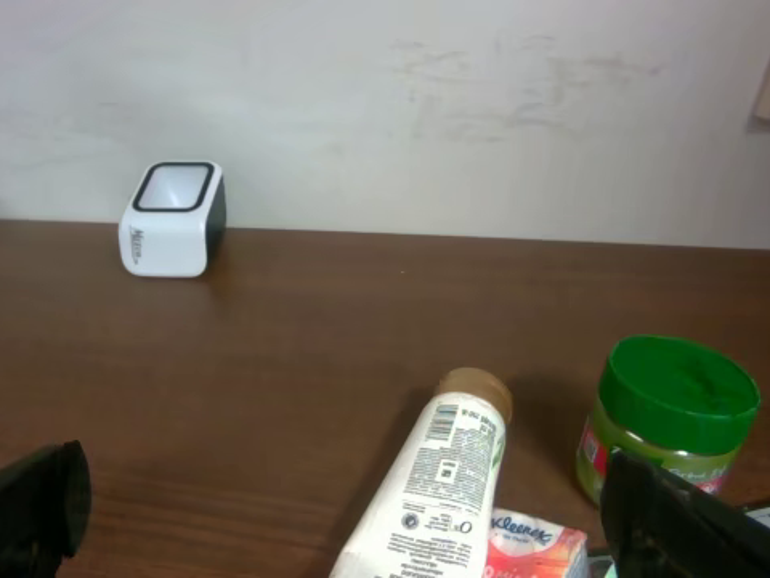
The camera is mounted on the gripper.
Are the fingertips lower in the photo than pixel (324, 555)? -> No.
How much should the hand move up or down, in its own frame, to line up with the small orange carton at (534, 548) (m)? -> You'd move 0.14 metres down.
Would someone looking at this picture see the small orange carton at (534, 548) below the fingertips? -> Yes.
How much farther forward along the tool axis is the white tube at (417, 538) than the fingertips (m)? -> Around 0.09 metres forward.
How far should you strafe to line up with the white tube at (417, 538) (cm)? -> Roughly 4 centimetres right.
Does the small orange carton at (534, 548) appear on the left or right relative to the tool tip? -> Hmm, right.
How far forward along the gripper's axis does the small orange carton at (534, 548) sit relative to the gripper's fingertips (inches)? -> 4 inches from the fingertips.
